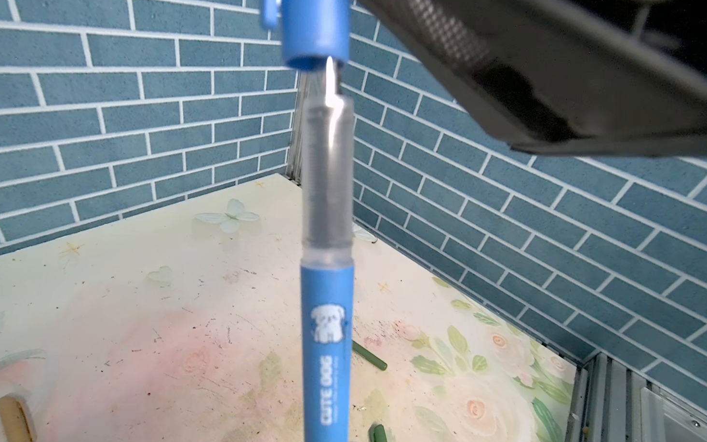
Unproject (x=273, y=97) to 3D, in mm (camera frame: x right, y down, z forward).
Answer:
(-174, -237, 713)

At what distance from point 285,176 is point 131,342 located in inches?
21.61

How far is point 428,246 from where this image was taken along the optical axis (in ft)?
2.359

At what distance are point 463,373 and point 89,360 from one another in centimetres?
48.5

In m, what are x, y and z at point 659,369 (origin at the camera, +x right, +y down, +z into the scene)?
(0.495, 0.229, 0.549)

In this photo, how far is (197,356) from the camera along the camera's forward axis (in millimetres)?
367

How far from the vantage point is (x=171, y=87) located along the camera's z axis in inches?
20.60

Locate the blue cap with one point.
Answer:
[313,5]

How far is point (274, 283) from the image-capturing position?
502mm

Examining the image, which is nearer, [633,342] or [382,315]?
[382,315]

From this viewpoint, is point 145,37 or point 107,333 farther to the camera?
point 145,37

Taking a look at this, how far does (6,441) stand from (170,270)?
250 mm

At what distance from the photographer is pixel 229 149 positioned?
26.34 inches

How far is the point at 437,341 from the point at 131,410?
416 millimetres

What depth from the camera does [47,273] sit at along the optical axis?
39.9cm

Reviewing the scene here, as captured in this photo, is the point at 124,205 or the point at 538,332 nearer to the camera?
the point at 124,205

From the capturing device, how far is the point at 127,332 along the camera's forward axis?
366 millimetres

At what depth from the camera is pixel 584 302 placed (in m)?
0.583
